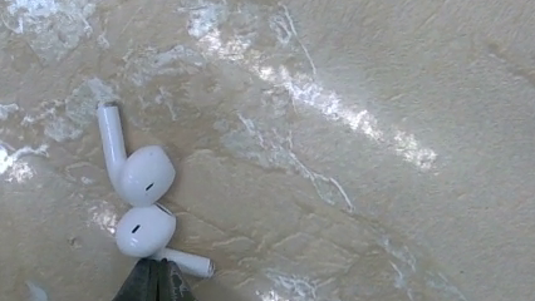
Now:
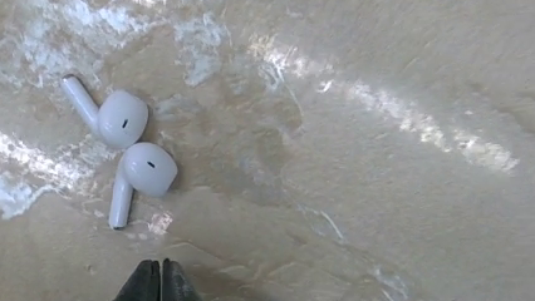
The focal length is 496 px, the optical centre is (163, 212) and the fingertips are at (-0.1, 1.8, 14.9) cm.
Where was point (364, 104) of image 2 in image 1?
[380, 63]
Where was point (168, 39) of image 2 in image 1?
out of view
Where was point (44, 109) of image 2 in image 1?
[25, 59]
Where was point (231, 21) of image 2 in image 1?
out of view
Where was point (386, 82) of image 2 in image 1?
[403, 39]
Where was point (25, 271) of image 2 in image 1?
out of view
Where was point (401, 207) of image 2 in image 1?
[412, 174]
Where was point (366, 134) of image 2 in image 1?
[380, 95]
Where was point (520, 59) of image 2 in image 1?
out of view
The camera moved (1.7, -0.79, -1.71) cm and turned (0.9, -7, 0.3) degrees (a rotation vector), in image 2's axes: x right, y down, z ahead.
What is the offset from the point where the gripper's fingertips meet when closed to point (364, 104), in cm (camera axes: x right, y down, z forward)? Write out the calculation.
In image 1: (380, 63)
Lens distortion: small
Corrected for the turn = (380, 63) rotated by (-0.9, 7, -0.3) degrees = (455, 61)
Parallax in x = 455 - 364 = 91 px
Pixels from centre = 455 - 163 = 292 px
Depth = (focal length × move right - pixels from centre × move ahead) / parallax = (496 × 1.7 - 292 × (-1.71)) / 91 = (843.2 - (-499.32)) / 91 = 1342.52 / 91 = 14.8 cm
Right of the camera = (x - centre x) × depth / focal length = (364 - 163) × 14.8 / 496 = 6.0 cm
Down from the camera = (y - centre y) × depth / focal length = (104 - 212) × 14.8 / 496 = -3.2 cm
From the fingertips = (right, down, depth) - fingertips = (6.0, -3.2, 14.8) - (-0.1, 1.8, 14.9) = (6.1, -5.0, -0.1) cm
Would the fingertips close on that exact spot? no
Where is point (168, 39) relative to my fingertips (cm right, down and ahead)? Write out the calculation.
In image 1: out of view, so can't triangulate
Depth ≈ 15.4 cm
Right of the camera = (x - centre x) × depth / focal length = (168 - 163) × 15.4 / 496 = 0.2 cm
Down from the camera = (y - centre y) × depth / focal length = (39 - 212) × 15.4 / 496 = -5.4 cm
From the fingertips = (right, down, depth) - fingertips = (0.2, -5.4, 15.4) - (-0.1, 1.8, 14.9) = (0.3, -7.2, 0.5) cm
Would the fingertips close on that exact spot? no
